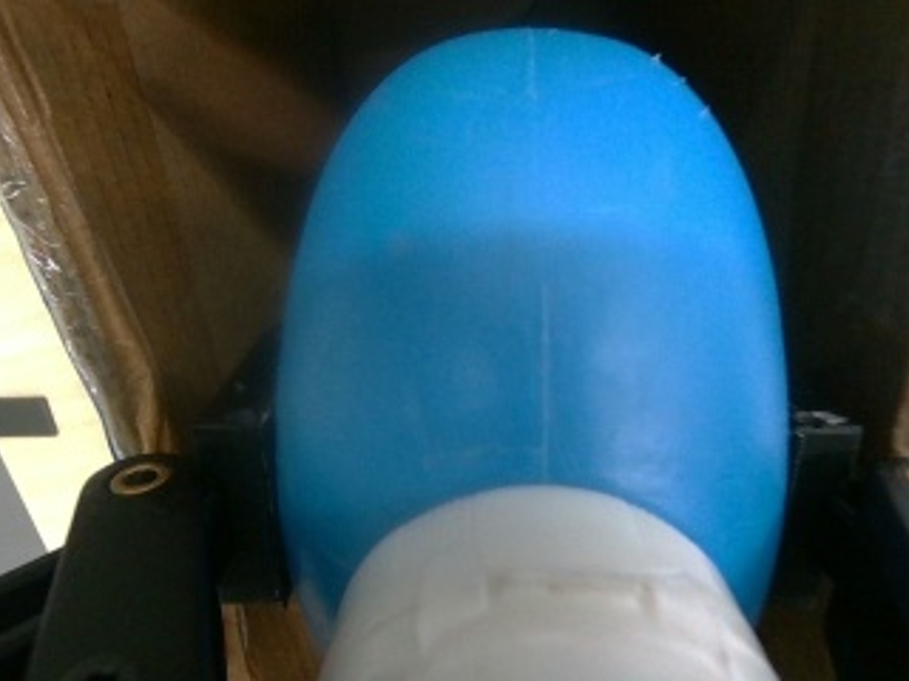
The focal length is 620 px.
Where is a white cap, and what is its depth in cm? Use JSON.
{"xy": [535, 585], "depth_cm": 5.1}
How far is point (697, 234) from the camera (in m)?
0.069
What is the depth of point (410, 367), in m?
0.067
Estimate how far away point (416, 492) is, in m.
0.066
